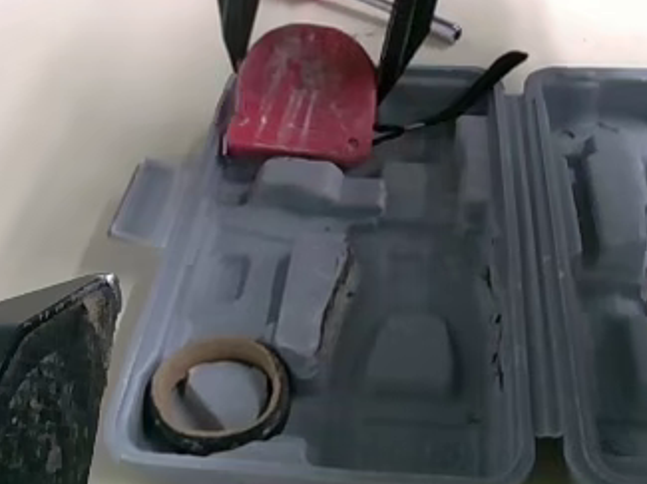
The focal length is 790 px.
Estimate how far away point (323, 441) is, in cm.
21.4
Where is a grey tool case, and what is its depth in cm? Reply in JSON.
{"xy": [444, 289], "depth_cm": 25.4}
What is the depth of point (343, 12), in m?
0.41
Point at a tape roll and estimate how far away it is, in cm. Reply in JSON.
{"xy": [172, 377], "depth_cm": 23.0}
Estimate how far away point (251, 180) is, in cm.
29.6
